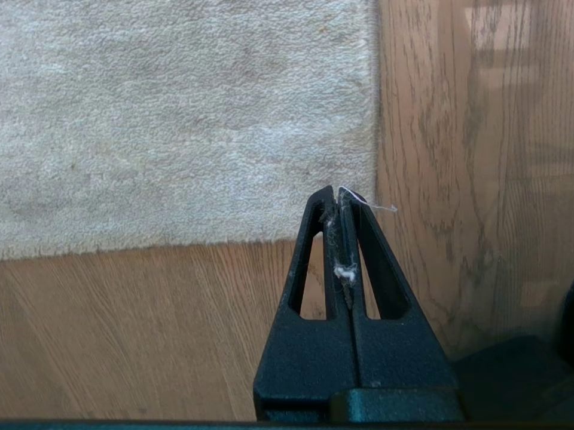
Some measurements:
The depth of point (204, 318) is 53.7cm.
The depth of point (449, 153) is 42.3cm.
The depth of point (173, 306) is 53.3cm.
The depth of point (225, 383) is 58.2cm.
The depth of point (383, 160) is 43.2cm.
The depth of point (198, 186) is 44.5cm.
